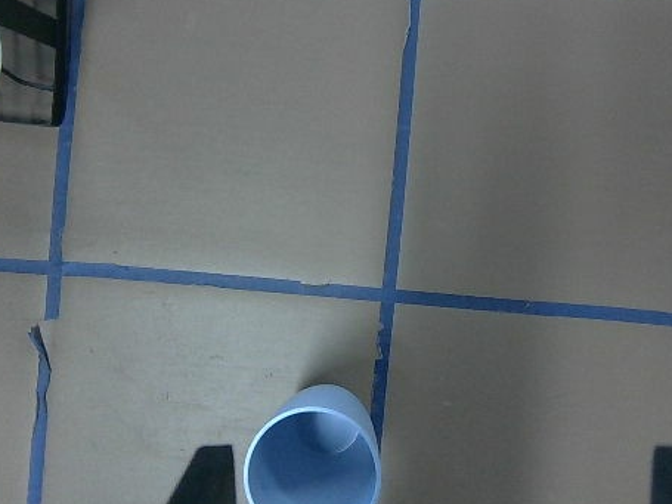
depth to point (452, 348): 495mm.
Distance (point (573, 386), point (442, 50)): 261mm.
point (442, 50) observed depth: 481mm.
sensor-to-point (107, 342) distance: 513mm.
point (328, 52) depth from viewpoint: 487mm.
spatial distance point (328, 52) to point (452, 348): 232mm.
camera depth of point (440, 386): 498mm.
range to point (164, 241): 505mm.
